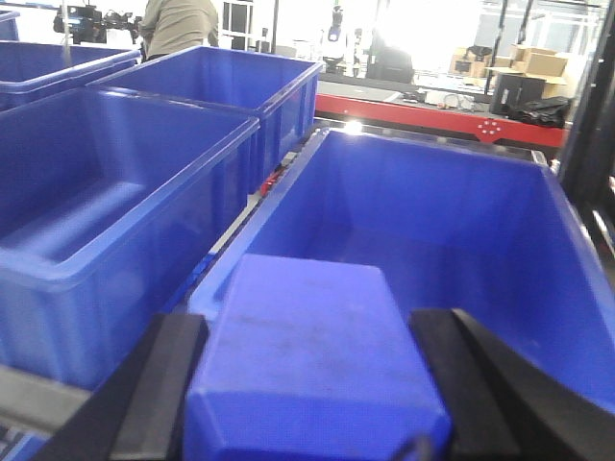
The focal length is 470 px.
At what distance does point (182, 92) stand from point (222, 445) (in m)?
1.120

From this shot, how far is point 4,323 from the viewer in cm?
44.3

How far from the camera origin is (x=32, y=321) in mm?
430

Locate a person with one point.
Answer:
[178,24]

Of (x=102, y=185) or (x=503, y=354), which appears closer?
(x=503, y=354)

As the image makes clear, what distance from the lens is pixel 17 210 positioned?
749mm

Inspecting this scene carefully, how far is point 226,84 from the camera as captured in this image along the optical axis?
1230 mm

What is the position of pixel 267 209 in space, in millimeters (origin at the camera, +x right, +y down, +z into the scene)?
(-43, -4, 508)

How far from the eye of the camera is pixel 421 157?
72.4 centimetres

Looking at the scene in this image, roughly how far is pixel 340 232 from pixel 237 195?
0.590 ft

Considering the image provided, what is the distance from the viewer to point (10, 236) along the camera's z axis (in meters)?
0.713

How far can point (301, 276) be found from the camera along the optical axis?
0.110m

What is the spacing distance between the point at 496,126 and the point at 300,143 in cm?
168.8

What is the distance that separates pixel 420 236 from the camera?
2.549 feet

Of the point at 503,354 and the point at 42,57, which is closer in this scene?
the point at 503,354

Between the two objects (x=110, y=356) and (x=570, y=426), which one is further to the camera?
(x=110, y=356)

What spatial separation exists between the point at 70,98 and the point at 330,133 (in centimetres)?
45.4

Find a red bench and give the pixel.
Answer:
(432, 111)

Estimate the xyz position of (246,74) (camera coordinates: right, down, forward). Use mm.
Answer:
(-158, -356, 1223)
